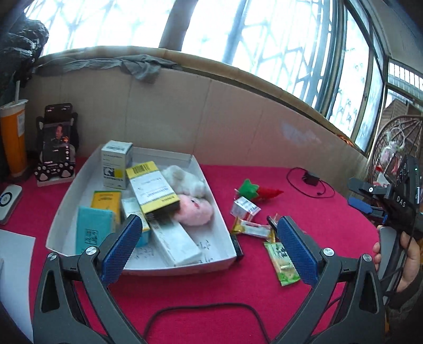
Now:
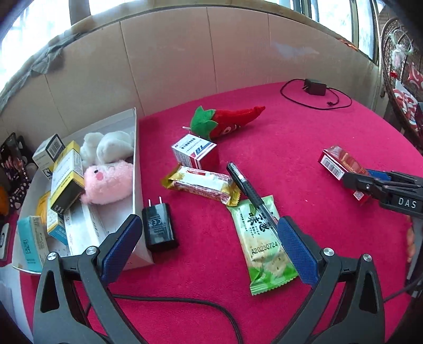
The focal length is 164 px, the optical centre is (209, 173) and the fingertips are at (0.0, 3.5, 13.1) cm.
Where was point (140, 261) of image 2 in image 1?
[223, 266]
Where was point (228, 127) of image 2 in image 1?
[260, 198]
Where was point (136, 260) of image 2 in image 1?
[219, 265]
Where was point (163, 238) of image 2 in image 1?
[238, 253]
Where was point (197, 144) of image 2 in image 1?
[250, 205]
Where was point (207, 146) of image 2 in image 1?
[256, 208]
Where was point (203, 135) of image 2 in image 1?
[249, 199]
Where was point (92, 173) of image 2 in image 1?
[189, 201]
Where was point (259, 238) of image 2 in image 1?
[282, 260]
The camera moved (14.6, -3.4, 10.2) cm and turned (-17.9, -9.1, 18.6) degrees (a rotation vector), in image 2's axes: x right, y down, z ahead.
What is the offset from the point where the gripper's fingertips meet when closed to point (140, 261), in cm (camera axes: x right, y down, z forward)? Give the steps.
Match in image 1: (223, 266)
Lens distortion: too large to triangulate
Estimated depth ≈ 11.6 cm
Right of the camera ≈ -5.9 cm
Down from the camera ≈ 7.5 cm
Offset = (right, down, depth) - fingertips = (-5.9, 7.5, 11.6) - (0.0, 3.5, 13.1) = (-5.9, 4.0, -1.5) cm
Between the fingers? no
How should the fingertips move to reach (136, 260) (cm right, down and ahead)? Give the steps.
Match in image 1: (219, 265)
Lens distortion: too large to triangulate
Estimated depth ≈ 11.3 cm
Right of the camera ≈ -6.1 cm
Down from the camera ≈ 7.3 cm
Offset = (right, down, depth) - fingertips = (-6.1, 7.3, 11.3) - (0.0, 3.5, 13.1) = (-6.1, 3.8, -1.8) cm
Between the fingers? no
